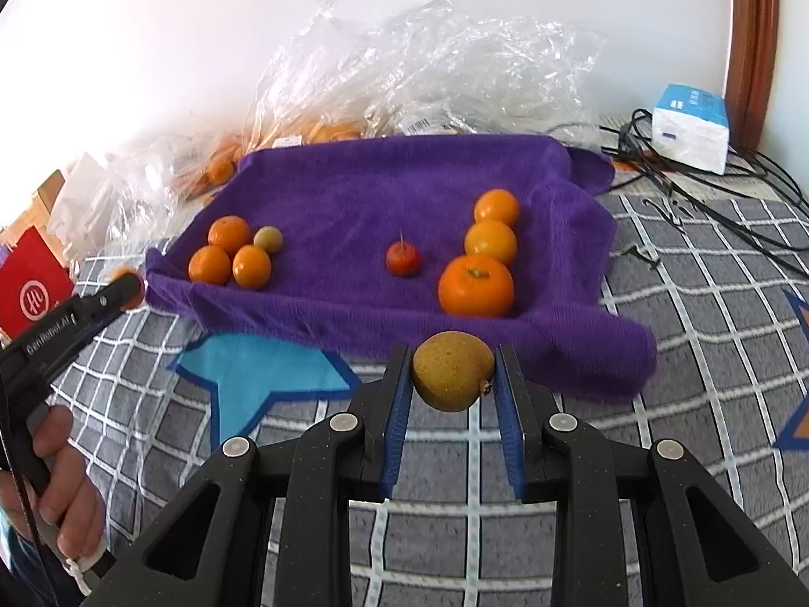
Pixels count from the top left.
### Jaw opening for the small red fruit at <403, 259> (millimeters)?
24

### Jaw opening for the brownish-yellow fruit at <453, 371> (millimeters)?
26

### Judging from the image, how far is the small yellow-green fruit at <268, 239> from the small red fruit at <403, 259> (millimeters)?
123

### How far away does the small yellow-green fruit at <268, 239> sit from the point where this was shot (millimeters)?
263

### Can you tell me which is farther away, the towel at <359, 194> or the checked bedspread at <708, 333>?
towel

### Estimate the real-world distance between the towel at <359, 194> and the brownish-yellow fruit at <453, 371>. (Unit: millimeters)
255

